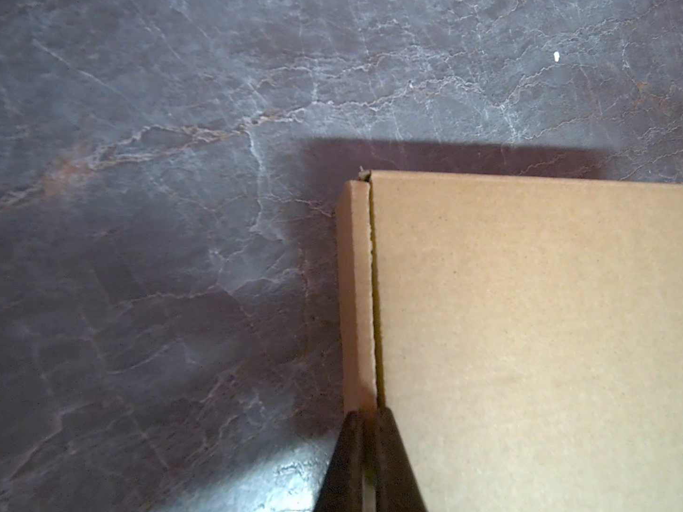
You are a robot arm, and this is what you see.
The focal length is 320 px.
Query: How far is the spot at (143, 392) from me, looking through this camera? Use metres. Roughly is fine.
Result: around 0.12 m
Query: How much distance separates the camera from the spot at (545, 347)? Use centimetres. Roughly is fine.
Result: around 11 cm
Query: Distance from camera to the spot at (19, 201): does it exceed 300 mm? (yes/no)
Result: no
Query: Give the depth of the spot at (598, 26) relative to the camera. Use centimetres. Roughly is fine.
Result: around 22 cm
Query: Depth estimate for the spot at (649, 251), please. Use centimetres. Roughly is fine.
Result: around 13 cm
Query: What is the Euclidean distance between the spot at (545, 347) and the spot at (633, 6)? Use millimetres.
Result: around 307 mm
